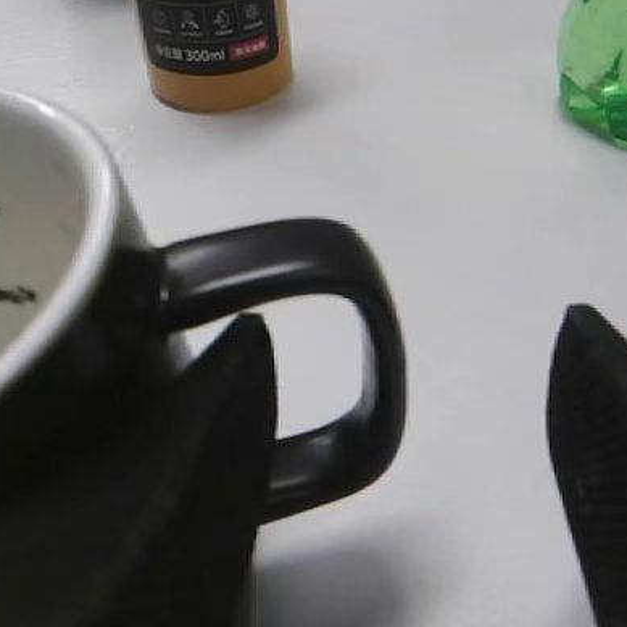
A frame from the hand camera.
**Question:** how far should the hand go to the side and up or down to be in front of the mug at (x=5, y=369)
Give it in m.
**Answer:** 0.041 meters to the left and 0.027 meters up

